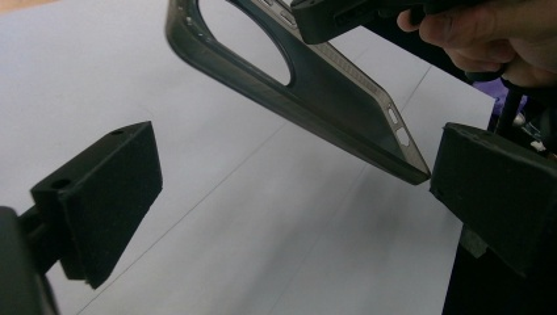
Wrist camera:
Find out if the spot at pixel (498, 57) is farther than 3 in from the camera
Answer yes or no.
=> Yes
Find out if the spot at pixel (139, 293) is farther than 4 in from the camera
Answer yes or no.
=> Yes
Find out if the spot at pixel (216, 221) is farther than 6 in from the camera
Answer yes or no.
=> Yes
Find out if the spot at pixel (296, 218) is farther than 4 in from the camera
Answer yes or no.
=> Yes
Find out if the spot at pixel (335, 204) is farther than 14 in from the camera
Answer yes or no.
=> No
